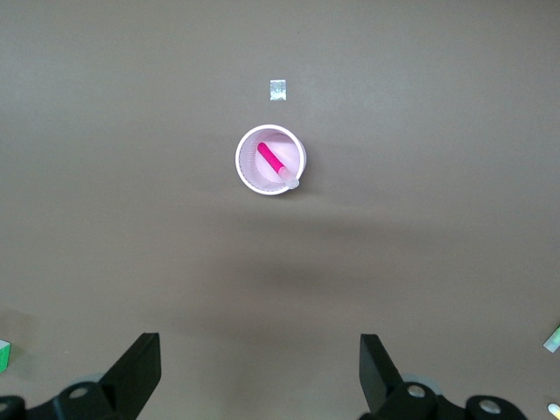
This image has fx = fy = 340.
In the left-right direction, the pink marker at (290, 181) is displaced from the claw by 2.0 cm to the right.
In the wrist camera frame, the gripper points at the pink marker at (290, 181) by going up.
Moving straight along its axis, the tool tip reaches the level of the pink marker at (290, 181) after 25.8 cm.
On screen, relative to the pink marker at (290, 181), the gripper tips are lower.
